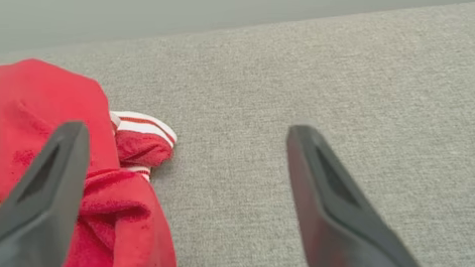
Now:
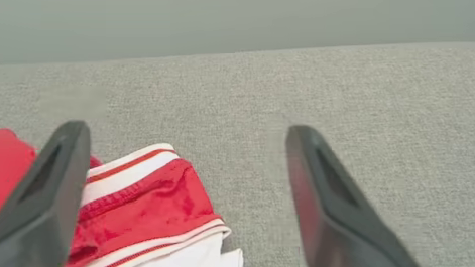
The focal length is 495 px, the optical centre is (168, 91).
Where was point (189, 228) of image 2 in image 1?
hidden
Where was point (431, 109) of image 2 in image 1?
out of view
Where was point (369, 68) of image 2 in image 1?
[438, 18]
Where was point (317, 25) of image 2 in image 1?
[362, 7]
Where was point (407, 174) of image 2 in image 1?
out of view
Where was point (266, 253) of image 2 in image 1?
[379, 166]
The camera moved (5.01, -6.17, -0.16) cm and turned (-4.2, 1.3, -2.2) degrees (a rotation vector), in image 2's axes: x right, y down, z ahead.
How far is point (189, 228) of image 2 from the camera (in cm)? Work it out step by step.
Same point in image 1: hidden, so can't triangulate
Estimated depth ≈ 26.5 cm
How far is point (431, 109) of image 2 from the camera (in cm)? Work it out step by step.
Same point in image 1: out of view, so can't triangulate
Estimated depth ≈ 34.8 cm
